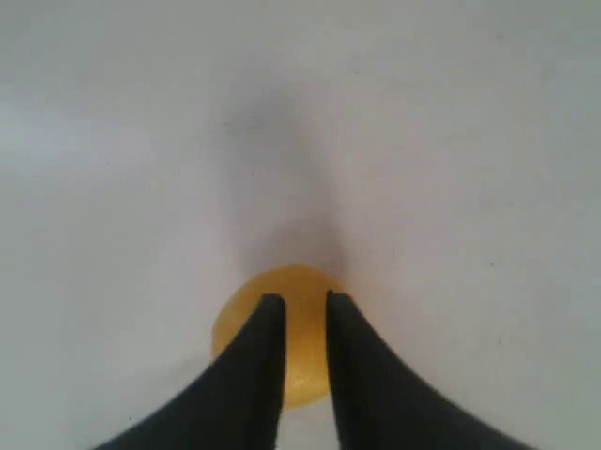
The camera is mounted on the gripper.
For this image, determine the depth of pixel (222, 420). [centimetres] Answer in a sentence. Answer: The camera is separated from pixel (222, 420) by 6.5 centimetres.
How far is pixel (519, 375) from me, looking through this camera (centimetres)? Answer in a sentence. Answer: Looking through the camera, pixel (519, 375) is about 18.3 centimetres away.
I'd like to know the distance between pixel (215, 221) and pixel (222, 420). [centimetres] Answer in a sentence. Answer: The straight-line distance between pixel (215, 221) and pixel (222, 420) is 18.3 centimetres.
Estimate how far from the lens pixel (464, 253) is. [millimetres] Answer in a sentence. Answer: Measured from the camera, pixel (464, 253) is 195 millimetres away.
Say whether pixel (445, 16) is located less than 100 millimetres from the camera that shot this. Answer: no
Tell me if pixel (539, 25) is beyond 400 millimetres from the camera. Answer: no
